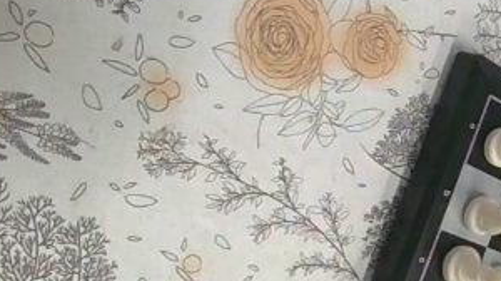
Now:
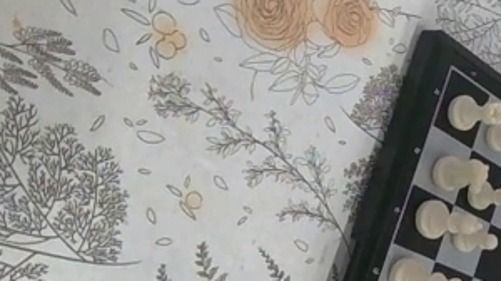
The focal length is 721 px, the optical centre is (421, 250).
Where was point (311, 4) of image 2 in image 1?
[328, 32]
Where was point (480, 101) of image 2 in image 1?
out of view
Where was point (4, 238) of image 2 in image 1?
out of view
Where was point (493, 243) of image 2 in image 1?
out of view
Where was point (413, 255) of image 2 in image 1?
out of view
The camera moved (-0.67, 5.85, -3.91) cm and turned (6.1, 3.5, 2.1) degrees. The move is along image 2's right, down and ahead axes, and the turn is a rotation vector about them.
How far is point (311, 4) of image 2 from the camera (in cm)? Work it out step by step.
Match in image 1: (328, 32)
Lens distortion: small
With the camera's turn undone = (328, 32) rotated by (-6.1, -3.5, -2.1) degrees = (279, 116)
Disparity in y = 116 - 4 = 112 px
Pixels from centre = 116 - 250 = -134 px
Depth = (focal length × move down - pixels from centre × move ahead) / disparity = (721 × 5.85 - (-134) × (-3.91)) / 112 = (4217.85 - 523.94) / 112 = 3693.91 / 112 = 33.0 cm
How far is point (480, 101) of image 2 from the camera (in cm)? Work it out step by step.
Match in image 1: out of view, so can't triangulate
Depth by eye ≈ 38.3 cm
